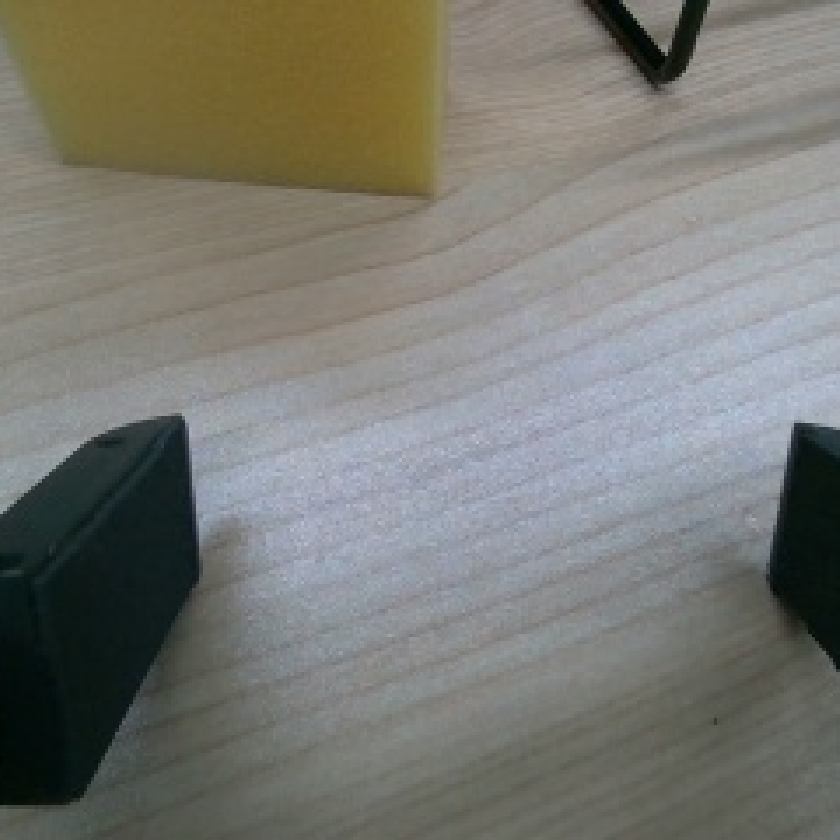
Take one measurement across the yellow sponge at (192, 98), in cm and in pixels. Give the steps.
Real size ≈ 6.8 cm
Endpoints: (33, 98), (442, 98)
Apparent size = 442 - 33 = 409 px
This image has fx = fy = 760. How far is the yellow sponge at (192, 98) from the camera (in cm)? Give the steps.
Depth = focal length * real size / apparent size = 760 * 6.8 / 409 = 12.6 cm
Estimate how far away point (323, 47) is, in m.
0.110
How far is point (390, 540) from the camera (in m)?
0.105
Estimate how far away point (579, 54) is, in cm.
15.5
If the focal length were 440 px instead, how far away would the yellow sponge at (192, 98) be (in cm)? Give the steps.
Depth = focal length * real size / apparent size = 440 * 6.8 / 409 = 7.3 cm
